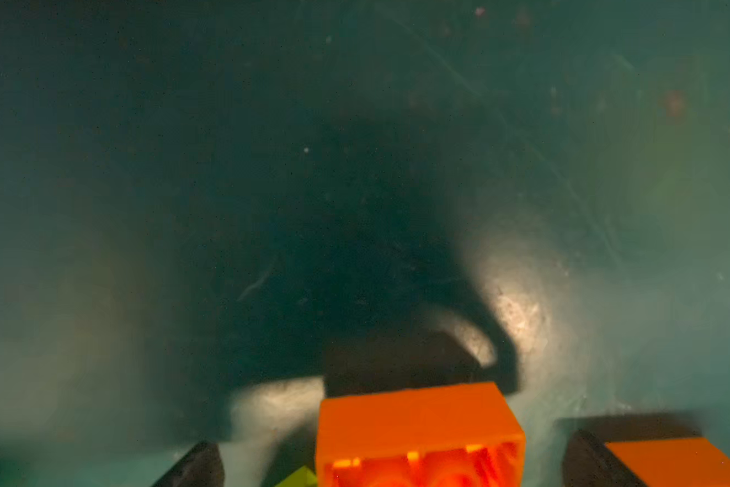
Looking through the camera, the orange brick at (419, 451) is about 3 inches away.
